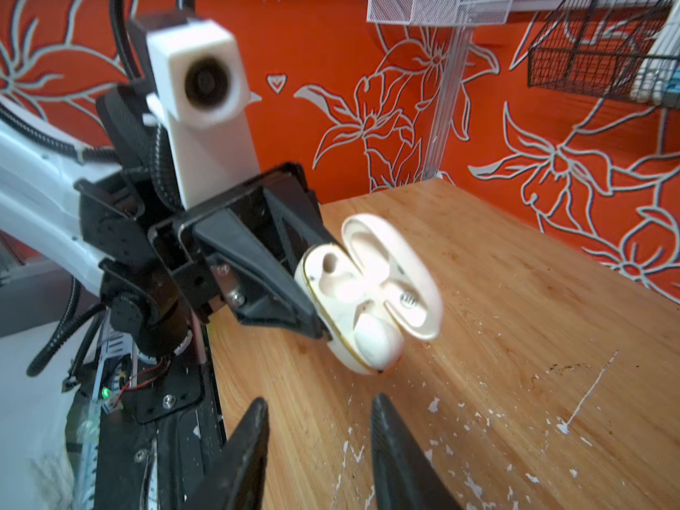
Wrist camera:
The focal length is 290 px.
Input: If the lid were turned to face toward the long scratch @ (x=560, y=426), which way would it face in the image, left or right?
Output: right
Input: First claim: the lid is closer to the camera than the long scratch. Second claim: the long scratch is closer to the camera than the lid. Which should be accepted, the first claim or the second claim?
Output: the first claim
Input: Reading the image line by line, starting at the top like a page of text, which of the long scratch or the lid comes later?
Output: the long scratch
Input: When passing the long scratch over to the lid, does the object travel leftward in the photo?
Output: yes
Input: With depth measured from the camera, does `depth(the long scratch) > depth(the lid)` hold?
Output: yes
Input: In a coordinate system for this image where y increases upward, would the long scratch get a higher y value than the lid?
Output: no
